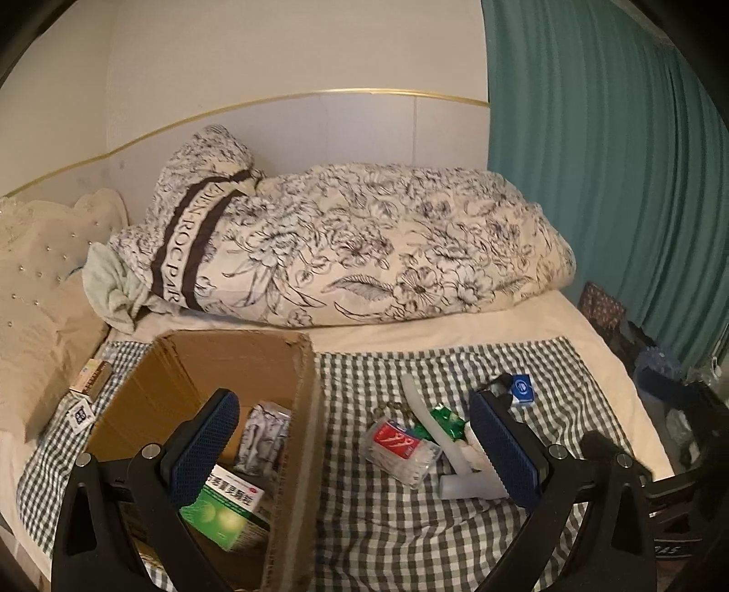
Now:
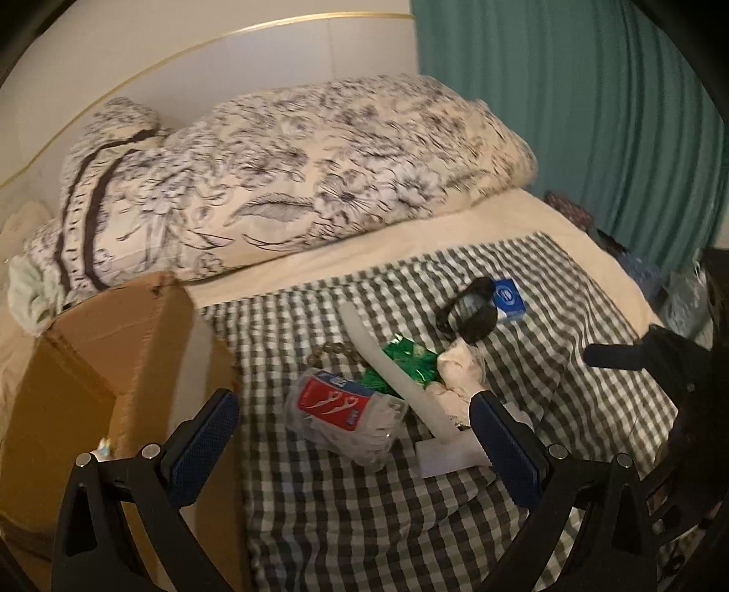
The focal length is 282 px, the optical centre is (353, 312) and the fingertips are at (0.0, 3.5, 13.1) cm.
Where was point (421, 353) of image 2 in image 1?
[454, 419]
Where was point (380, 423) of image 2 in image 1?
[423, 459]
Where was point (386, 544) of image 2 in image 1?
[410, 539]
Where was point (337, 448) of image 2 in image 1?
[389, 472]
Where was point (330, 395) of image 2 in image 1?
[396, 435]
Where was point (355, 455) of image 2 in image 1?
[401, 477]
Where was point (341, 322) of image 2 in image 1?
[401, 387]
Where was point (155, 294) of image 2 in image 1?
[288, 347]
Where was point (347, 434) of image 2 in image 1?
[400, 462]
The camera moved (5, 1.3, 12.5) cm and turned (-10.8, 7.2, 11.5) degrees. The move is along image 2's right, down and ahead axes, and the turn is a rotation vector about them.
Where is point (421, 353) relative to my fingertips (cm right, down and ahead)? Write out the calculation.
Match in image 1: (454, 419)
Lens distortion: too large to triangulate
Estimated depth ≈ 28.2 cm
Right of the camera ≈ 7.0 cm
Down from the camera ≈ 4.1 cm
Offset = (right, down, depth) − fingertips = (7.0, 4.1, 28.2) − (0.0, 3.5, 13.1) = (7.0, 0.6, 15.1) cm
Is that point where the fingertips would close? no
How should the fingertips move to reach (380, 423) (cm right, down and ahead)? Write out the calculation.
Match in image 1: (423, 459)
Lens distortion: too large to triangulate
Estimated depth ≈ 19.6 cm
Right of the camera ≈ 2.0 cm
Down from the camera ≈ 8.2 cm
Offset = (right, down, depth) − fingertips = (2.0, 8.2, 19.6) − (0.0, 3.5, 13.1) = (2.0, 4.7, 6.5) cm
Is that point where the fingertips would close? no
